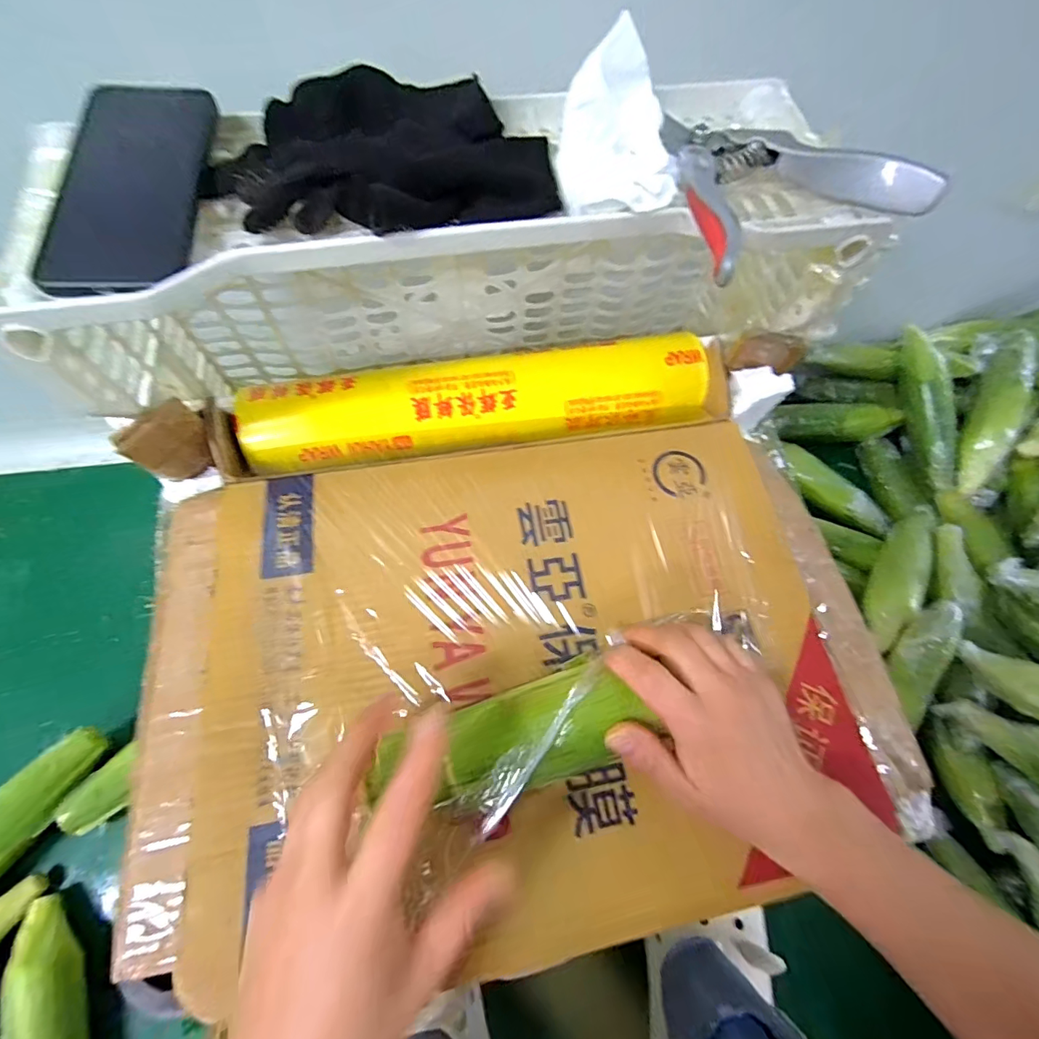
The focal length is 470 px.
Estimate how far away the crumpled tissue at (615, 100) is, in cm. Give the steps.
Endpoints: (622, 11), (661, 208)
Real size ~ 12.1 cm
Apparent size = sqrt((661 - 622)**2 + (208 - 11)**2) = 201 px
Distance from the camera = focal length * real size / apparent size = 470 * 12.1 / 201 = 28.3 cm
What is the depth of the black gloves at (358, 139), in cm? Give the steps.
Endpoints: (199, 181), (558, 183)
Real size ~ 21.3 cm
Apparent size = sqrt((558 - 199)**2 + (183 - 181)**2) = 359 px
Distance from the camera = focal length * real size / apparent size = 470 * 21.3 / 359 = 27.9 cm
